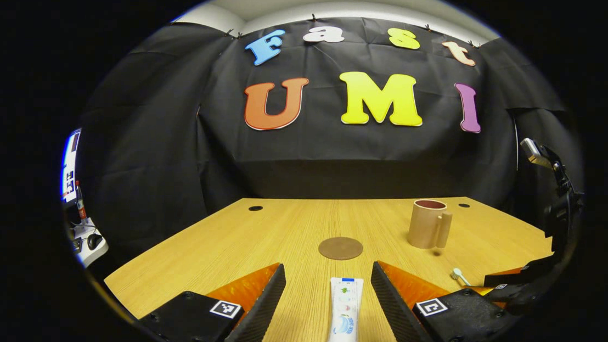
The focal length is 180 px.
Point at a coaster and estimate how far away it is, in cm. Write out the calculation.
Pixel: (341, 248)
Edges: (317, 248), (362, 248)
Apparent size = 362 - 317 = 45 px
Physical size ≈ 8.8 cm
Distance = focal length · physical size / apparent size = 180 · 8.8 / 45 = 35.2 cm
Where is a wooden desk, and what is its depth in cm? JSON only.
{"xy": [243, 239], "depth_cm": 34.7}
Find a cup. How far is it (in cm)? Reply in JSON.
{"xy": [428, 230], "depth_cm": 29.4}
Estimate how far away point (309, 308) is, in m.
0.176
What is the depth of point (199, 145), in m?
0.586
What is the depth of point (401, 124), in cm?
61.7
